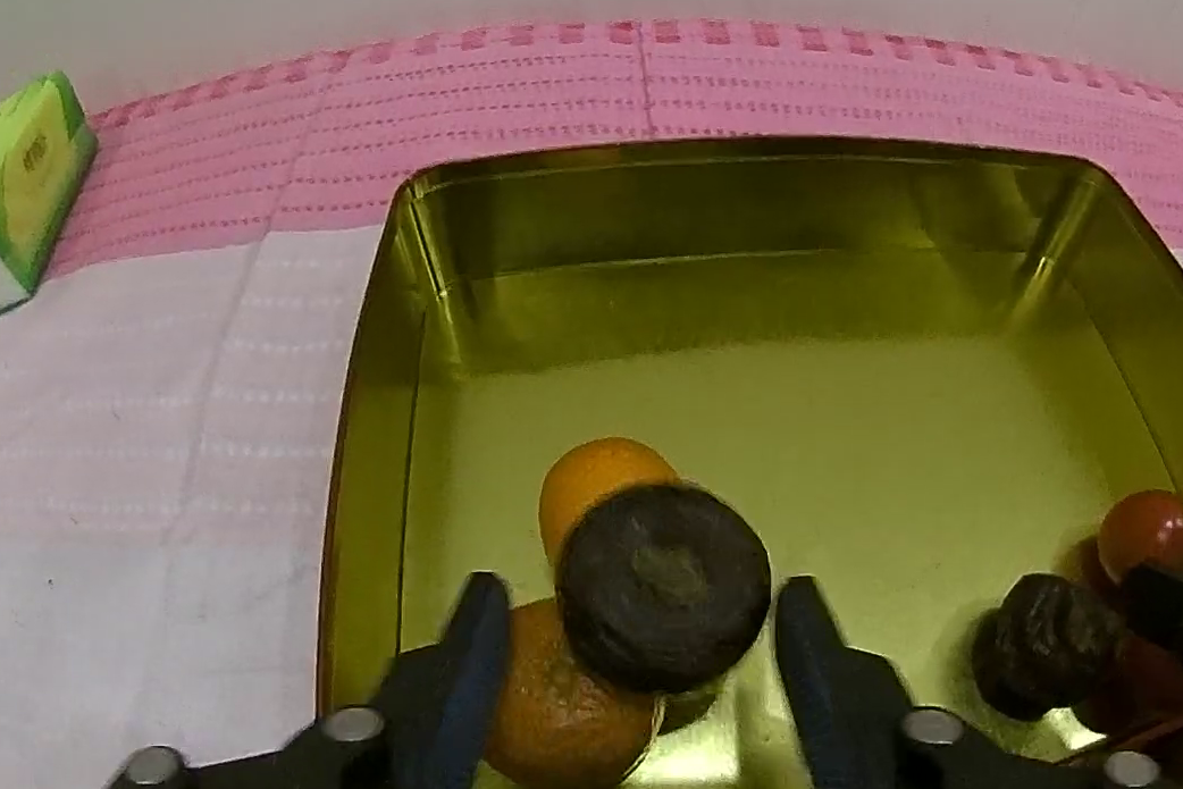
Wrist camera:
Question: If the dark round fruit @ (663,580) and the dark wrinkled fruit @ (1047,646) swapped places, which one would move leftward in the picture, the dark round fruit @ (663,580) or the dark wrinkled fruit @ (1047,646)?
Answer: The dark wrinkled fruit.

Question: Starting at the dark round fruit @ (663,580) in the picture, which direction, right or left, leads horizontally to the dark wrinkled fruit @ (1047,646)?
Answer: Right.

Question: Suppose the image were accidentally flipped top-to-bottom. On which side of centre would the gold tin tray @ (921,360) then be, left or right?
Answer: Right.

